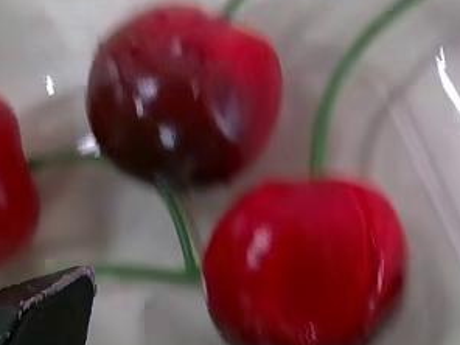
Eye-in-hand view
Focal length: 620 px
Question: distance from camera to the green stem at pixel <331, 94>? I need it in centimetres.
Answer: 10.9 cm

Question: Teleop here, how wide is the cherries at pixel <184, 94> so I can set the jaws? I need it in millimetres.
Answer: 31 mm

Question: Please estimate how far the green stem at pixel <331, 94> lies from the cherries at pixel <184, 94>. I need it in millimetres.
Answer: 29 mm

